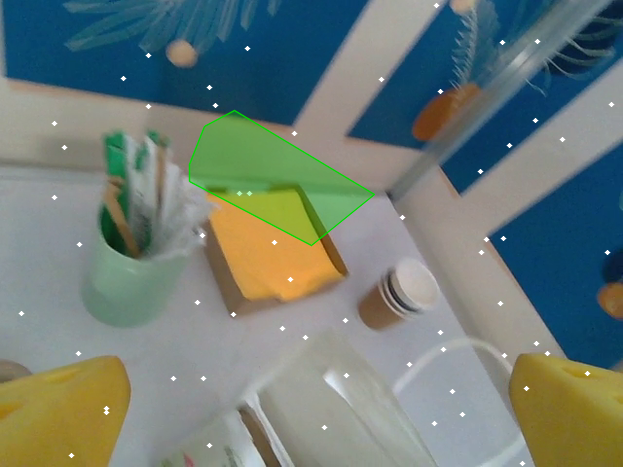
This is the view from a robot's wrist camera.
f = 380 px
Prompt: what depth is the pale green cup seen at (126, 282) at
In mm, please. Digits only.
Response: 398

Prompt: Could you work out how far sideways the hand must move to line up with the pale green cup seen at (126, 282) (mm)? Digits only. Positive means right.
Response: -197

